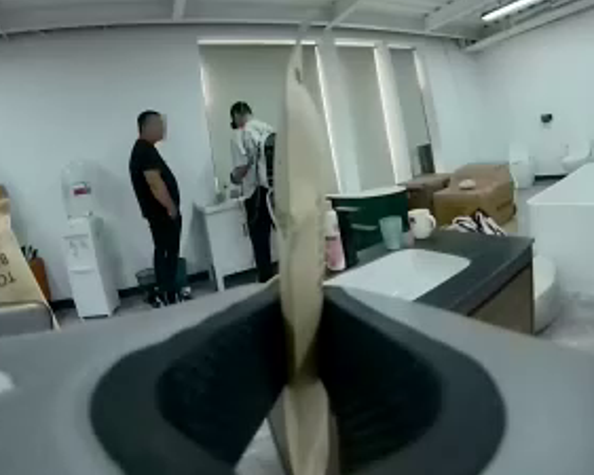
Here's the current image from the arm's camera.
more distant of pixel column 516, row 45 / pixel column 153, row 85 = Pixel column 516, row 45.
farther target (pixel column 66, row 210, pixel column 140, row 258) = Pixel column 140, row 258.
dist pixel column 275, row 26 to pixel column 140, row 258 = 3.08 m.
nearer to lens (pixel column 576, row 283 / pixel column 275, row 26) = Pixel column 576, row 283.
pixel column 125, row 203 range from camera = 3.00 m.
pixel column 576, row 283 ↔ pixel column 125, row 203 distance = 3.71 m.
